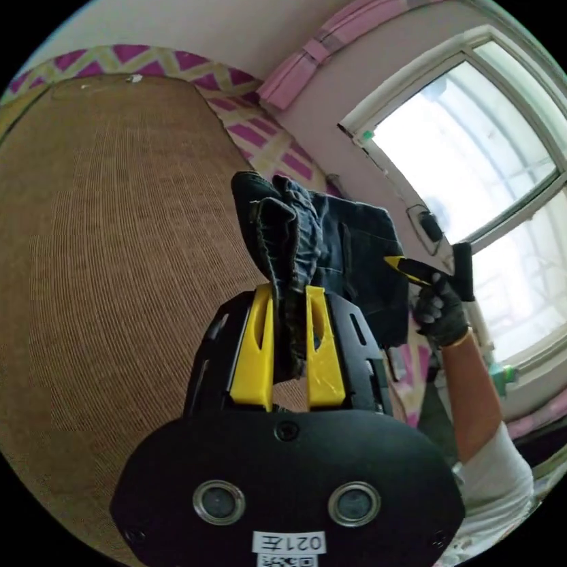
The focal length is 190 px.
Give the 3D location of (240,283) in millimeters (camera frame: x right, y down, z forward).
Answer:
(-70, 0, 309)

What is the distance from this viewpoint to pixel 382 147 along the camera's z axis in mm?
831

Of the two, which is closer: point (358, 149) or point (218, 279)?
point (218, 279)

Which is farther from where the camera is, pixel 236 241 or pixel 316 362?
pixel 236 241

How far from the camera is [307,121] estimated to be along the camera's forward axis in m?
0.909

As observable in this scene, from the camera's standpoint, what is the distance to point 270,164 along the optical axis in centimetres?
59.7

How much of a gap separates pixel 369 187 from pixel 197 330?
3.293ft

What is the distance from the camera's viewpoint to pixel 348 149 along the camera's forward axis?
854 mm

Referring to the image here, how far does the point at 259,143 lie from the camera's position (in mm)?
645

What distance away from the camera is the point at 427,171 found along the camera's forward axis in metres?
0.752

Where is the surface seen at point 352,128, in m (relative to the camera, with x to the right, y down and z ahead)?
(0.370, -0.862, 0.824)

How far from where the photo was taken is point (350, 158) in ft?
2.838

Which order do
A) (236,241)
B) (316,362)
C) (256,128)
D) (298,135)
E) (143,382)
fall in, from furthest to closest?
(298,135) → (256,128) → (236,241) → (143,382) → (316,362)

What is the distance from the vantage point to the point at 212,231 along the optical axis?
12.68 inches

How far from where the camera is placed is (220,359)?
0.073 m

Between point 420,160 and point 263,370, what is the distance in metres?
1.226

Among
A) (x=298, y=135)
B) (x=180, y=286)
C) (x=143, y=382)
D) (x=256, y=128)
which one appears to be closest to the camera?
(x=143, y=382)

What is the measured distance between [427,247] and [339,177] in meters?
0.591

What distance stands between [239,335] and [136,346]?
0.186m

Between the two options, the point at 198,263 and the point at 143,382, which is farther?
the point at 198,263

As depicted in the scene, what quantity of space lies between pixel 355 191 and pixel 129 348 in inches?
42.28

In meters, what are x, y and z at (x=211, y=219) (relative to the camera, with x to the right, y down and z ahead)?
(-0.134, -0.117, 0.333)

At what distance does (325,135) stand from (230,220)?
3.121 ft
